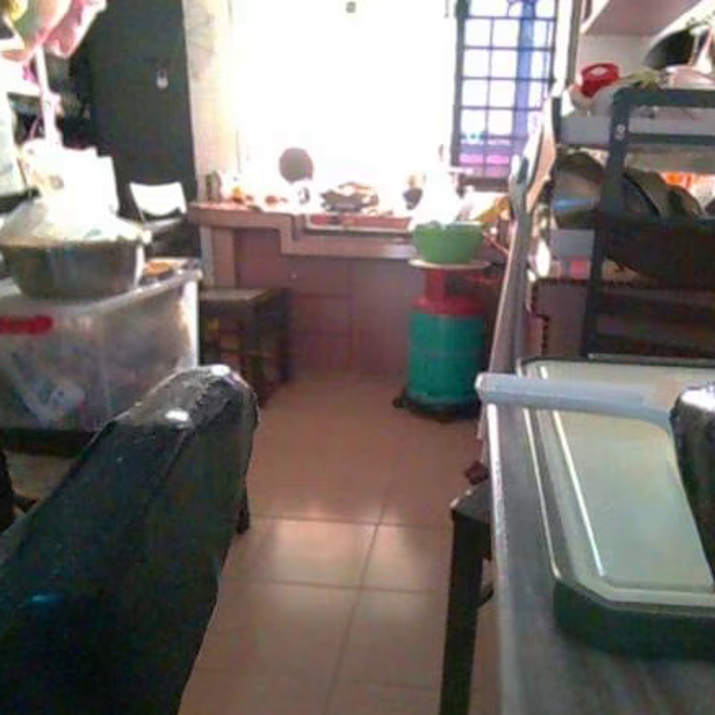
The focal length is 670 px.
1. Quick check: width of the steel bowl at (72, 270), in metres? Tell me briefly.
The estimated width of the steel bowl at (72, 270) is 0.096 m.
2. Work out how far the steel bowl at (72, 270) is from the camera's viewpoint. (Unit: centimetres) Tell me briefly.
Seen from the camera, the steel bowl at (72, 270) lies at a depth of 115.4 cm.
